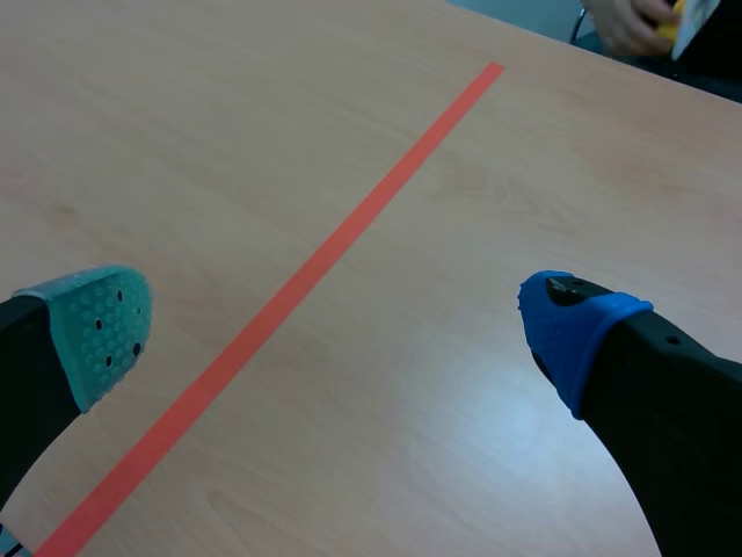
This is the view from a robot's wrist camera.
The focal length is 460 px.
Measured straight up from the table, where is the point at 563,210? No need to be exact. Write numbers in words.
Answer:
zero millimetres
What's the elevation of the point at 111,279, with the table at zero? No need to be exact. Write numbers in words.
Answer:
two hundred twenty-six millimetres
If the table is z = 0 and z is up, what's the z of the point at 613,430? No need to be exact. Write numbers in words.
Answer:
two hundred twenty-two millimetres
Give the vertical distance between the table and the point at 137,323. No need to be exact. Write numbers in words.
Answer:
two hundred thirteen millimetres
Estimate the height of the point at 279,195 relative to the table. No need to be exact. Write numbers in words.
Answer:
zero millimetres
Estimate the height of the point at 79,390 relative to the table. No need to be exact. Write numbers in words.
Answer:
two hundred nineteen millimetres
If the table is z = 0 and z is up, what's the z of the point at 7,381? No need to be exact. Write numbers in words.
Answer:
two hundred thirty-four millimetres
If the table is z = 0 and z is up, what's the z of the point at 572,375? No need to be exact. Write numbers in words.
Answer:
two hundred nineteen millimetres
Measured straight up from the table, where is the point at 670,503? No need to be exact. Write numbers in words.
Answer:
two hundred thirty millimetres
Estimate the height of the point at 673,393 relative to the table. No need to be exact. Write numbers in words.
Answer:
two hundred forty-one millimetres
